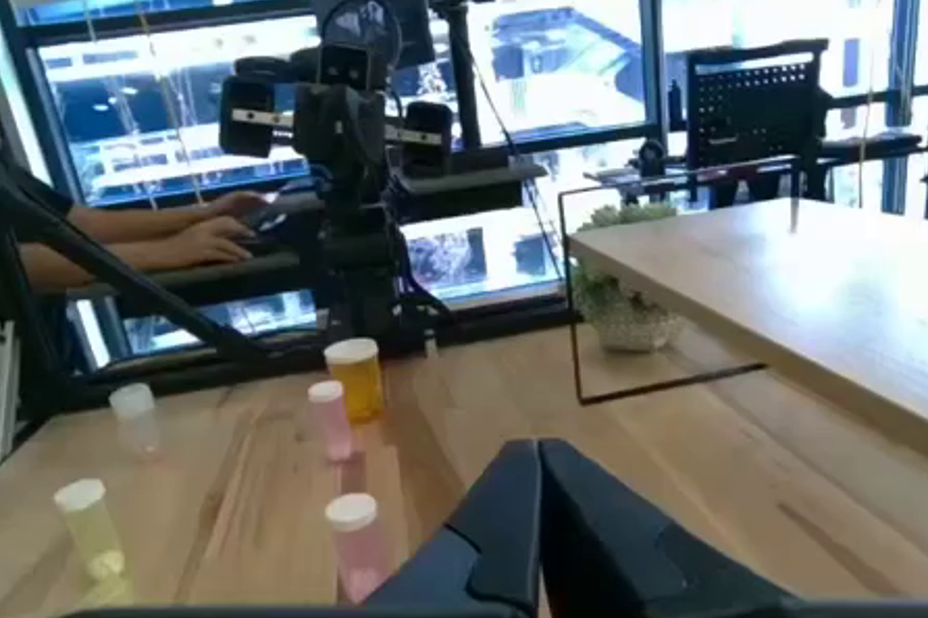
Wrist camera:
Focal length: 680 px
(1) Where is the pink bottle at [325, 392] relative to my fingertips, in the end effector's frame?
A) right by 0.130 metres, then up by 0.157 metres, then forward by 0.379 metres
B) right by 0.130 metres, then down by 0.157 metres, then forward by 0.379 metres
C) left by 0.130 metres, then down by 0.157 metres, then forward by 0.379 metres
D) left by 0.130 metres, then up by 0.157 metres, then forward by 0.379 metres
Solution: C) left by 0.130 metres, then down by 0.157 metres, then forward by 0.379 metres
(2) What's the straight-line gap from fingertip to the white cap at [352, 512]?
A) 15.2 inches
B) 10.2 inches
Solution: B) 10.2 inches
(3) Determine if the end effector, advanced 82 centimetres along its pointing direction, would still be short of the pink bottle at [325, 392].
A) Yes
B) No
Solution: B) No
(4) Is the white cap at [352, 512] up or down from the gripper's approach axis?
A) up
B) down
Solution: B) down
